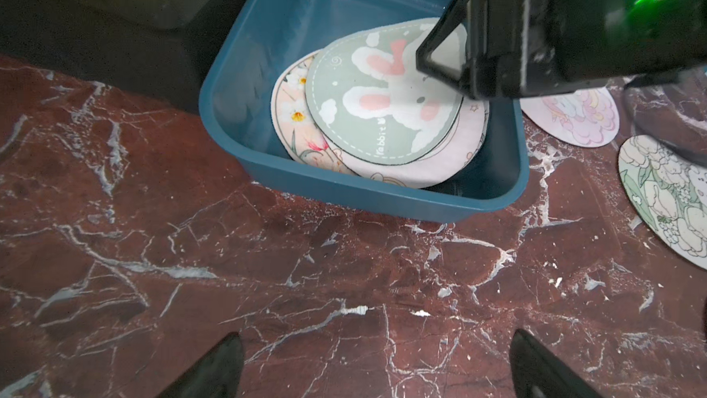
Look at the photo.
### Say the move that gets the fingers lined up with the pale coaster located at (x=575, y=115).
Right by 27.4 cm / up by 0.5 cm

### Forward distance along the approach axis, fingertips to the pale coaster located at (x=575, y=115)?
30.9 cm

